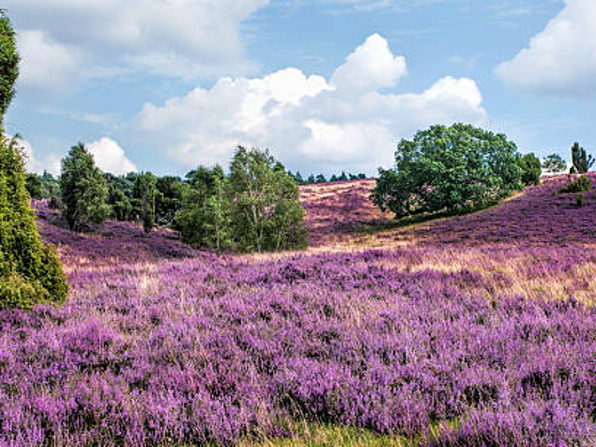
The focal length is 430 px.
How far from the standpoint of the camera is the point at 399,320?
6.53 m

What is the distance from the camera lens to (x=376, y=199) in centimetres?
5359

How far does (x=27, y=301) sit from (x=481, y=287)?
929 cm

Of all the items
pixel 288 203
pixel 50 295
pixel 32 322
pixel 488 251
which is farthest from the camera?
pixel 288 203

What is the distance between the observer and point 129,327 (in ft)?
21.3

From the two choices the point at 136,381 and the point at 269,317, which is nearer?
the point at 136,381

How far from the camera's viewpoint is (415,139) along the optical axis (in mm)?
52167

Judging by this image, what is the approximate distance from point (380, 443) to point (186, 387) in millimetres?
1861

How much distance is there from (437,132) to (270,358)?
5039cm

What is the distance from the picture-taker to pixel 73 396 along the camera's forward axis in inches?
147

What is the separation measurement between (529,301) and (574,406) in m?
4.92

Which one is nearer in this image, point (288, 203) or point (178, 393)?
point (178, 393)

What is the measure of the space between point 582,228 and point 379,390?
2632cm

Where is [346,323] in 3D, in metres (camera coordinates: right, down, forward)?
(0.67, 1.45, 6.37)

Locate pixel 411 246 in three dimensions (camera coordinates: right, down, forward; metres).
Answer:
(6.63, 1.37, 27.01)

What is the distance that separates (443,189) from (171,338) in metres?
45.5

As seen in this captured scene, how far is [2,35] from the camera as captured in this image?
823cm

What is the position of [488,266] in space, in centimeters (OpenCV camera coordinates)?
(536, 124, 1318)

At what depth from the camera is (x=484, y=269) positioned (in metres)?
12.6

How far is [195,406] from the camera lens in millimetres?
3657

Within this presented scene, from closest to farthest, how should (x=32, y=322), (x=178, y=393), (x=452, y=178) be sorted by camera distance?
1. (x=178, y=393)
2. (x=32, y=322)
3. (x=452, y=178)

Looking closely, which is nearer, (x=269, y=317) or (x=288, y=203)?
(x=269, y=317)

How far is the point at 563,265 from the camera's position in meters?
12.7
